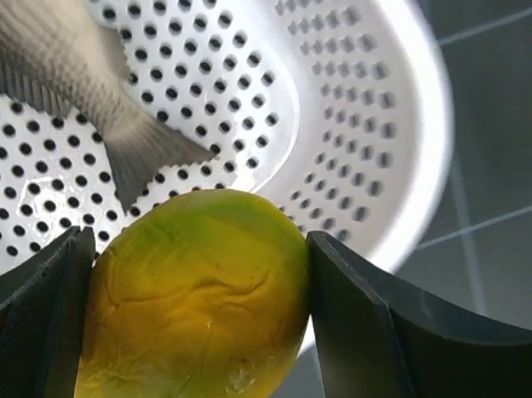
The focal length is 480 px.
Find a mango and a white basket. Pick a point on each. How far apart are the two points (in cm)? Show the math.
Mango: at (198, 311), depth ≈ 11.2 cm
White basket: at (280, 45), depth ≈ 22.8 cm
Difference in the image plane ≈ 10.3 cm
Depth difference = 22.8 - 11.2 = 11.6 cm
Straight-line distance = √(difference in the image plane² + depth difference²) = √(10.3² + 11.6²) = 15.5 cm
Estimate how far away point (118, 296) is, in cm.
11.7
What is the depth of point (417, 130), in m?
0.17
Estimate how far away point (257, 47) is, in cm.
23.1
